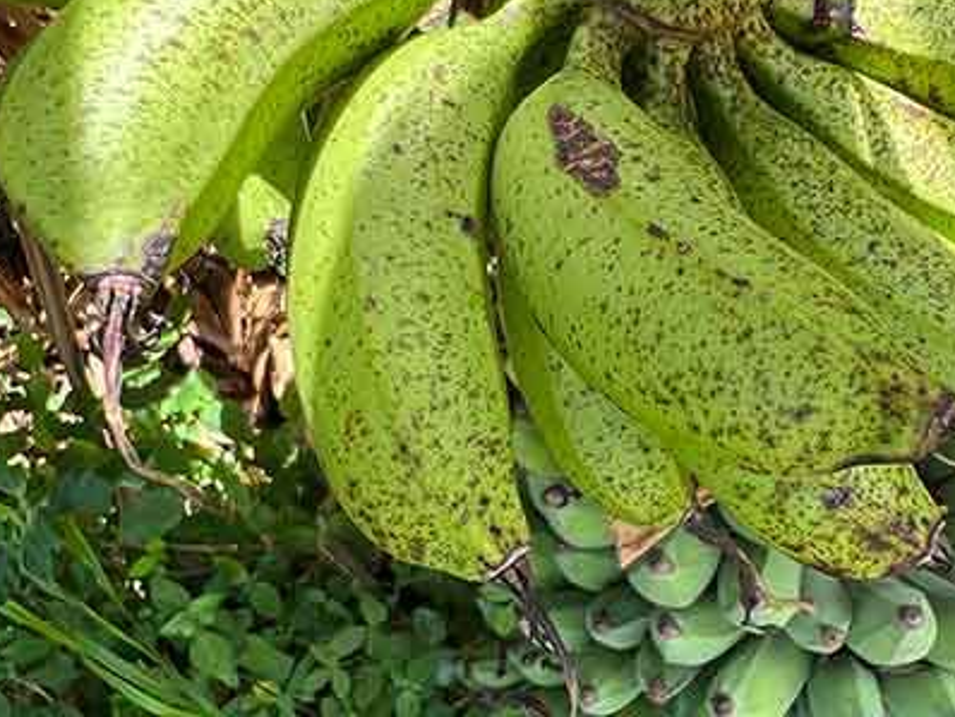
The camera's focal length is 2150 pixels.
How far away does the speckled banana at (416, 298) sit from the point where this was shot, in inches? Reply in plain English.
From where the picture was taken, the speckled banana at (416, 298) is about 23 in away.

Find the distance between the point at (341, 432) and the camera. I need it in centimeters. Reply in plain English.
The point at (341, 432) lies at roughly 59 cm from the camera.

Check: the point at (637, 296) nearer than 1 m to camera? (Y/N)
Y

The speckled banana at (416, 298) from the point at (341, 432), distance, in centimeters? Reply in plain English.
The speckled banana at (416, 298) and the point at (341, 432) are 4 cm apart.

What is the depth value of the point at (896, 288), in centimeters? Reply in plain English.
The point at (896, 288) is at a depth of 66 cm.

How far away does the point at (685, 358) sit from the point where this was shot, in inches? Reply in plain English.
The distance from the camera to the point at (685, 358) is 22 in.

